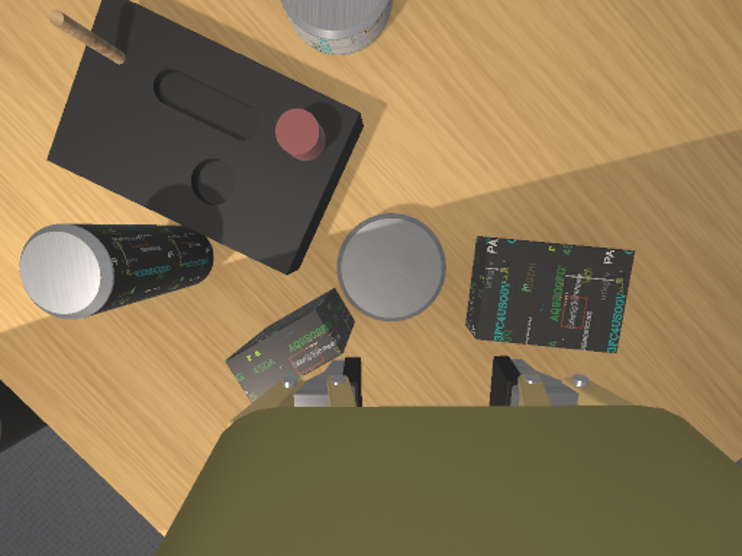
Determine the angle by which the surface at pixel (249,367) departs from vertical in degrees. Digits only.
90
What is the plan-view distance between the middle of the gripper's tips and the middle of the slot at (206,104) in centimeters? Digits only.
21
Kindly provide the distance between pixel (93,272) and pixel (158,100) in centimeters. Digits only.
15
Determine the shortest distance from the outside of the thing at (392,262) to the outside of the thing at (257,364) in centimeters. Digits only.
1
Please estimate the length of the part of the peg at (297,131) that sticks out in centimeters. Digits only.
3
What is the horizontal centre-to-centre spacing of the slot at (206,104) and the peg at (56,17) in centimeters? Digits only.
7
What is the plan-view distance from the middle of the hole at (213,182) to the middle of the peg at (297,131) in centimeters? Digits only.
8
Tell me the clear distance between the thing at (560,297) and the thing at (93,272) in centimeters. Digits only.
22
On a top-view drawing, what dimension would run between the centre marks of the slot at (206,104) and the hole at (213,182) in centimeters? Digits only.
6
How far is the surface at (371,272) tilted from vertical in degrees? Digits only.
90
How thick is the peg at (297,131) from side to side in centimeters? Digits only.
3
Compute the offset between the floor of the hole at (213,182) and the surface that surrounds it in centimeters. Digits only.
1
